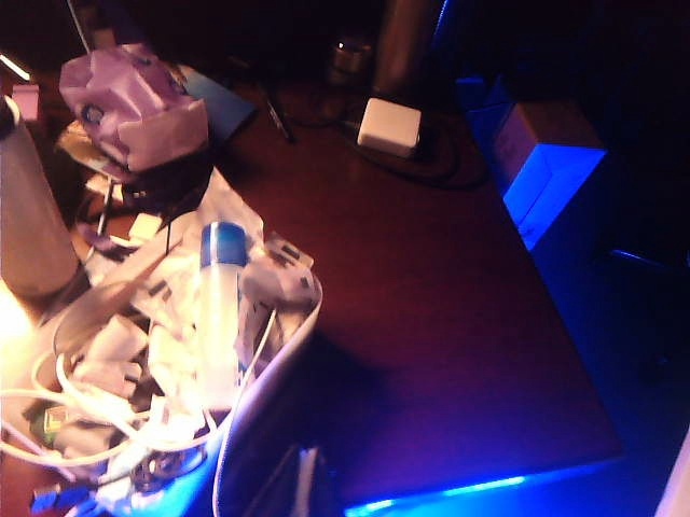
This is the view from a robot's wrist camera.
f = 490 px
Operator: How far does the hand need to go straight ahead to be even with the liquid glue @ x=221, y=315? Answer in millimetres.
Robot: 256 millimeters
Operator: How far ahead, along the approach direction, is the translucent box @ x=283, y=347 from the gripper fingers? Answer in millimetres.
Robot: 248 millimeters
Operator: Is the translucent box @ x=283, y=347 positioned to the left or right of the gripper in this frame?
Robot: Left
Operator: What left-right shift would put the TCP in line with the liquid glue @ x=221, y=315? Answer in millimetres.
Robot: Left: 99 millimeters
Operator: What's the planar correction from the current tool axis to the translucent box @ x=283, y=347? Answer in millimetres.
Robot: Left: 51 millimeters, down: 176 millimeters
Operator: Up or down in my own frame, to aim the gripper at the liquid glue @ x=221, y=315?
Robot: Down
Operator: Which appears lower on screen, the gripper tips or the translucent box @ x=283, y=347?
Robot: The gripper tips
